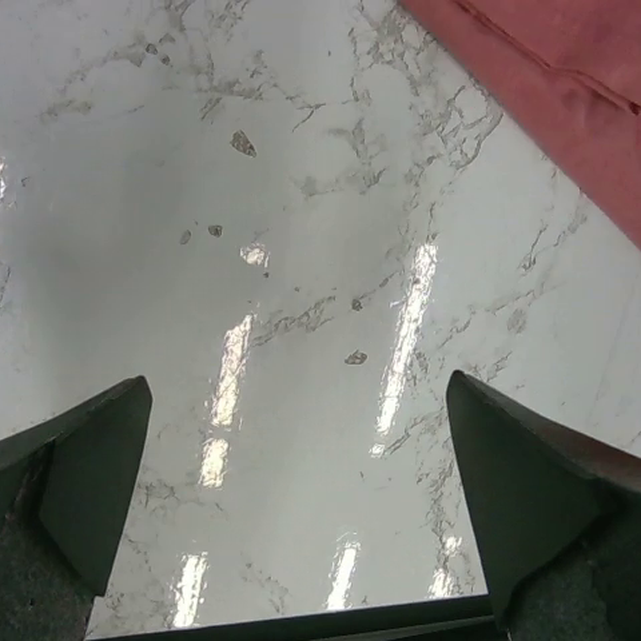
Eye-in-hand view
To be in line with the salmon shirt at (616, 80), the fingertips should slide 152 millimetres to the right.
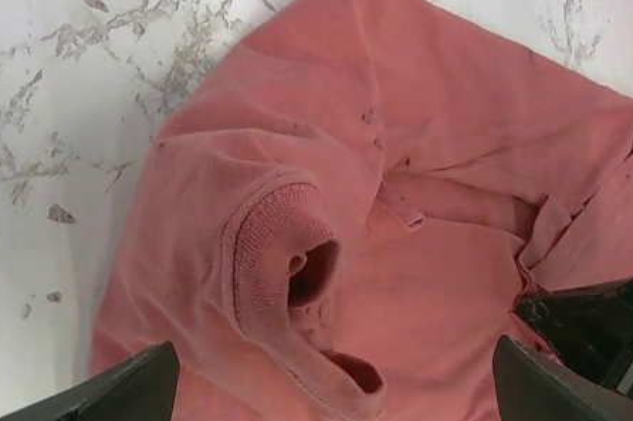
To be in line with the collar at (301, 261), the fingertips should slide 10 millimetres to the left.
